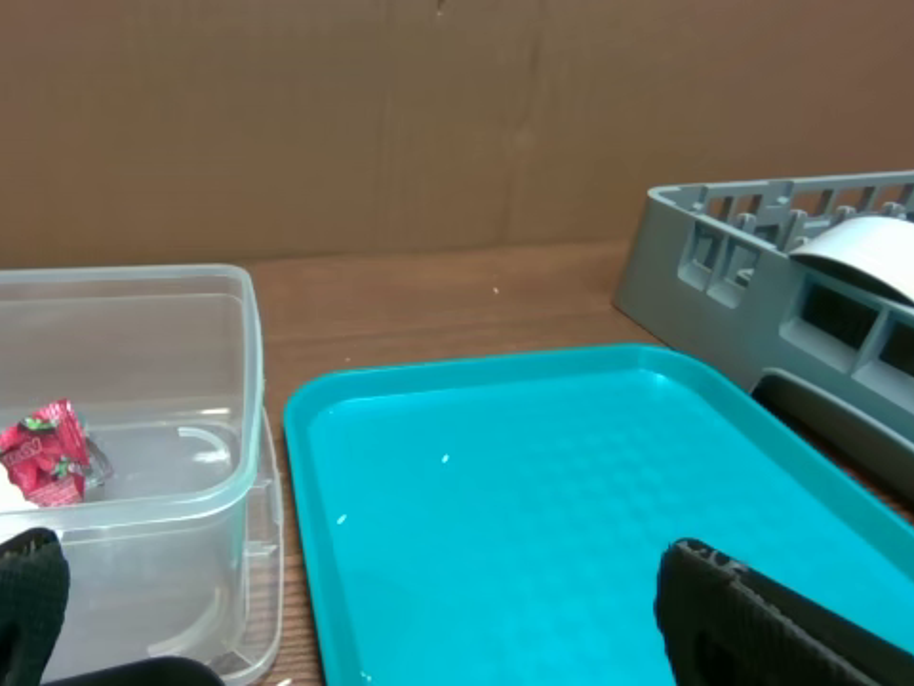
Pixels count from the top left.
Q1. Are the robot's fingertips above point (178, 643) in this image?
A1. yes

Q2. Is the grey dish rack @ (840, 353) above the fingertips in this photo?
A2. yes

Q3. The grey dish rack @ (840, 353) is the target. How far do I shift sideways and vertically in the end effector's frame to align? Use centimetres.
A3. right: 28.9; down: 9.6

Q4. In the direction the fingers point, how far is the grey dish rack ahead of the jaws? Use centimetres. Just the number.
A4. 26.2

